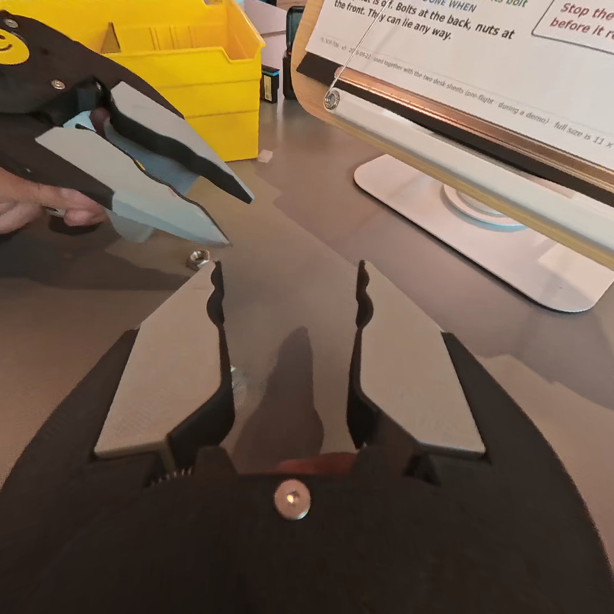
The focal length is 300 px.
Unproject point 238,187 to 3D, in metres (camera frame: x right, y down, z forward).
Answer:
(-0.046, -0.080, 0.194)

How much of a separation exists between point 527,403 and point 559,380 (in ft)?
0.099

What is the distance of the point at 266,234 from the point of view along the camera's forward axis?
0.838ft

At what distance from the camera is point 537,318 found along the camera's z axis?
223 millimetres

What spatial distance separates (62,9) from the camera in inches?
12.03

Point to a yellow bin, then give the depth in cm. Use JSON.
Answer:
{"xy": [187, 85], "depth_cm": 24.1}

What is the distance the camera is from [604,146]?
0.145 m

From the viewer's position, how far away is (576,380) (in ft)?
0.649

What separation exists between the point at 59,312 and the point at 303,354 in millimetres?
169

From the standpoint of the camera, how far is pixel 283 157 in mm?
328

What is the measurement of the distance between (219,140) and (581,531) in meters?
0.340

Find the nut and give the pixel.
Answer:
[198,258]

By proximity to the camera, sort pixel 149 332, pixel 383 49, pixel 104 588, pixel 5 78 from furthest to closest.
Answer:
pixel 383 49, pixel 5 78, pixel 149 332, pixel 104 588

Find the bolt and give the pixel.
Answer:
(234, 370)

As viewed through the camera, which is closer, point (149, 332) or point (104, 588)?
point (104, 588)

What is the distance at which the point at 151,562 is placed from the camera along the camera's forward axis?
44 mm

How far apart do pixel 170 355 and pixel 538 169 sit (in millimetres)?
191

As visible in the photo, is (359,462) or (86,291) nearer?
(359,462)

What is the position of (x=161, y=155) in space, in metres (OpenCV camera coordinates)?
(-0.096, -0.100, 0.187)

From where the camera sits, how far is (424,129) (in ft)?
0.608
